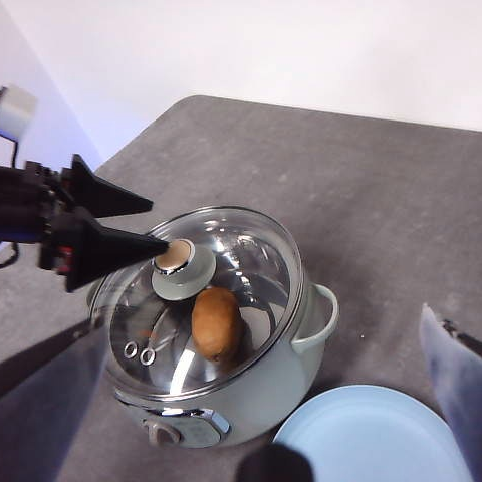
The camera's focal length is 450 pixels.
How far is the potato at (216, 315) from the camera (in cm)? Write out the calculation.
Real size ≈ 8.3 cm
Edges: (216, 287), (216, 362)
Size in pixels = 362 − 287 = 75 px
Distance = focal length × real size ÷ size in pixels = 450 × 8.3 ÷ 75 = 49.8 cm
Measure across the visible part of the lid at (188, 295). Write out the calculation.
Real size ≈ 14.3 cm
Edges: (153, 260), (254, 361)
Size in pixels = √((254 − 153)² + (361 − 260)²) = 143 px
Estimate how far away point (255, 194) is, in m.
0.789
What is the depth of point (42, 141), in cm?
144.2
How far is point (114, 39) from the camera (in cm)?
113.1
